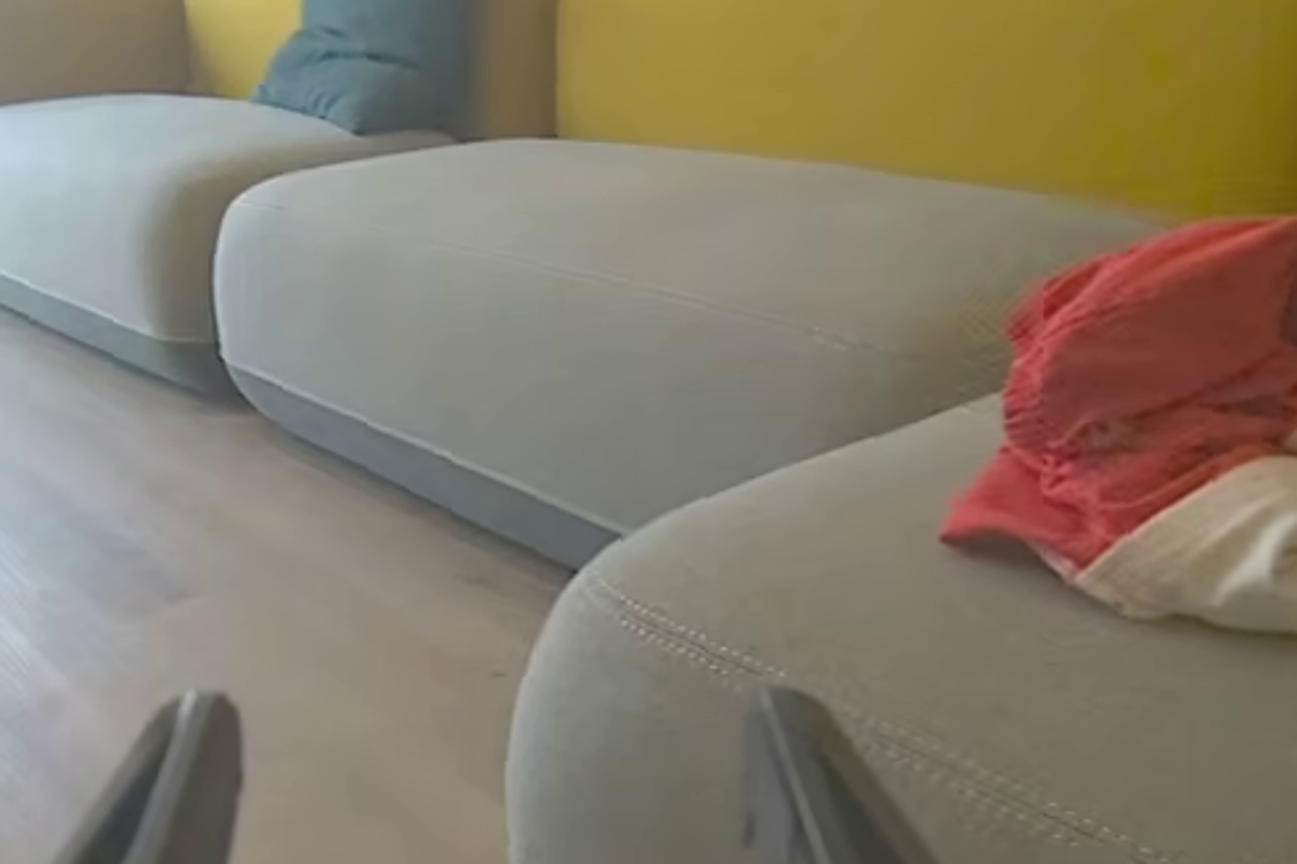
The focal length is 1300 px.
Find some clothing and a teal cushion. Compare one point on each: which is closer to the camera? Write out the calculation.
Clothing: pixel (1234, 476), depth ≈ 47.0 cm
Teal cushion: pixel (365, 67), depth ≈ 197.0 cm
Comparison: 47.0 < 197.0
Closer to the camera: clothing
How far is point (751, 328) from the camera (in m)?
1.029
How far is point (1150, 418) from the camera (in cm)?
50.7
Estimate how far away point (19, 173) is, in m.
2.105
